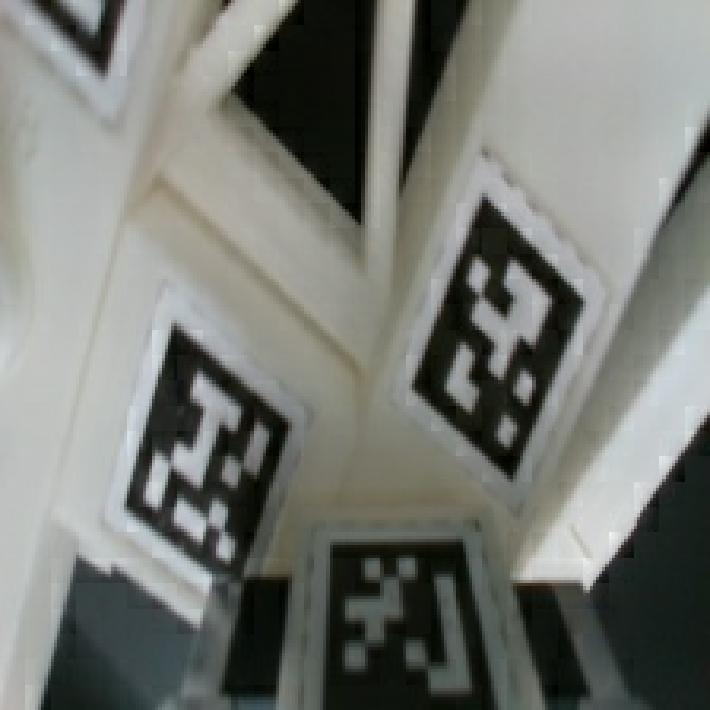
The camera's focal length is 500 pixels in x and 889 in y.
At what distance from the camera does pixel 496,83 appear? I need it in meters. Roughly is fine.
In camera coordinates, pixel 496,83 has a depth of 0.07 meters.
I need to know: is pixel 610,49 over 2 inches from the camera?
yep
